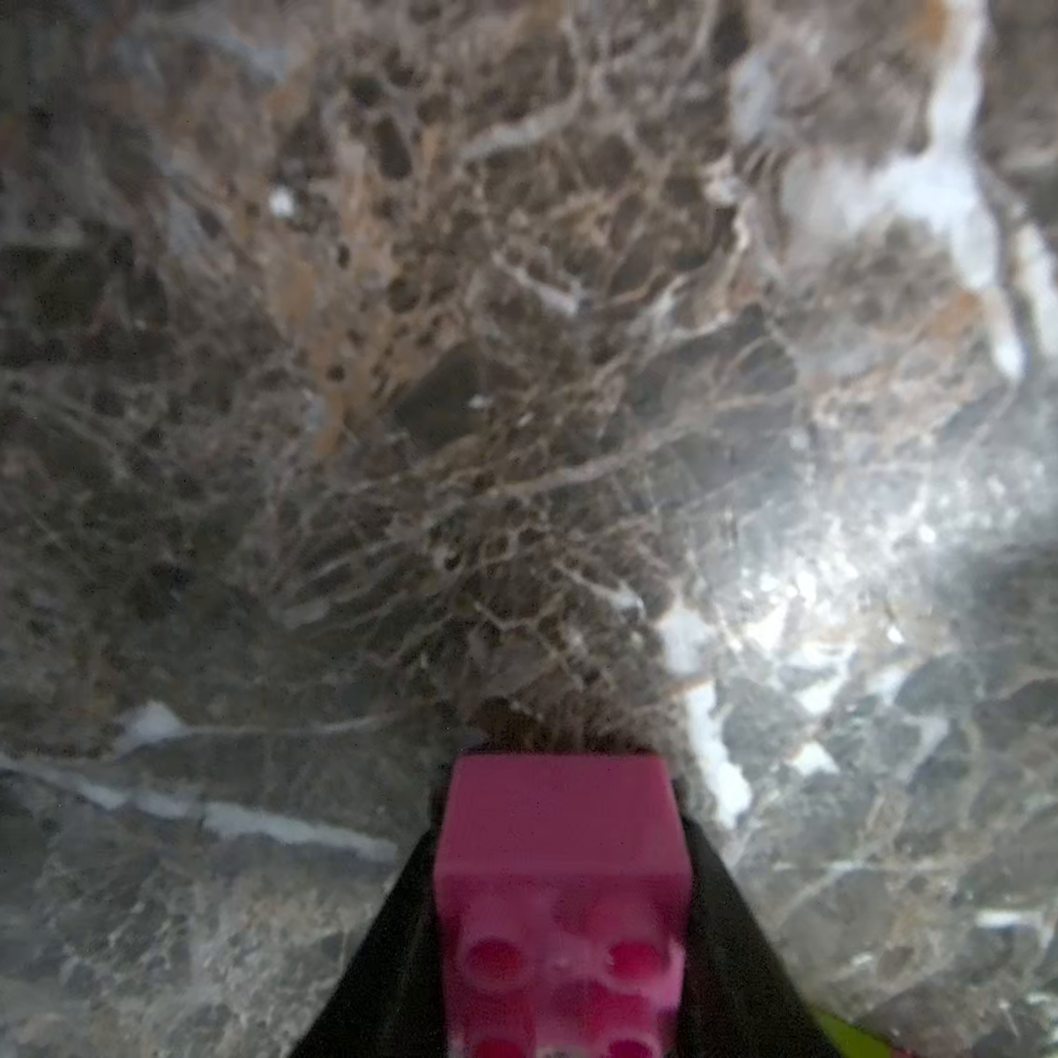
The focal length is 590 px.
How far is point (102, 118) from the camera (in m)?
0.064
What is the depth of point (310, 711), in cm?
8.8
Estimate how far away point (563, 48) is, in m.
0.062
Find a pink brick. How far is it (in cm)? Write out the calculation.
Pixel: (560, 861)
Endpoints: (436, 906), (688, 906)
Span in pixels = 688 - 436 = 252 px
Physical span: about 3.2 cm
Depth = focal length * physical span / span in pixels = 590 * 3.2 / 252 = 7.5 cm
